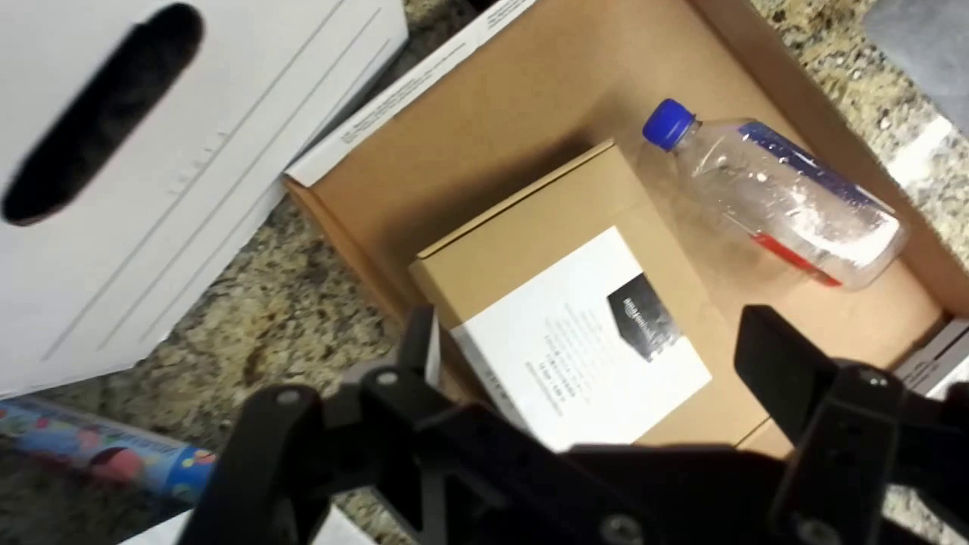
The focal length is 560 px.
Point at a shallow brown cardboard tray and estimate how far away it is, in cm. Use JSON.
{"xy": [560, 88], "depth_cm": 41.3}
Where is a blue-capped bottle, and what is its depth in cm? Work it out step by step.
Location: (799, 209)
Endpoints: (653, 112), (887, 266)
Size in pixels = √((887 - 653)² + (266 - 112)²) = 280 px
Actual size ≈ 18.7 cm
Distance from the camera = focal length × actual size / size in pixels = 560 × 18.7 / 280 = 37.4 cm
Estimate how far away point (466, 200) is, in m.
0.41
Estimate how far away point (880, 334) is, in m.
0.42
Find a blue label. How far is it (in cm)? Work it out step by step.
Location: (758, 133)
Endpoints: (745, 125), (869, 204)
Size in pixels = √((869 - 745)² + (204 - 125)²) = 147 px
Actual size ≈ 9.6 cm
Distance from the camera = focal length × actual size / size in pixels = 560 × 9.6 / 147 = 36.6 cm
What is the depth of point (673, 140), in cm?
38.3
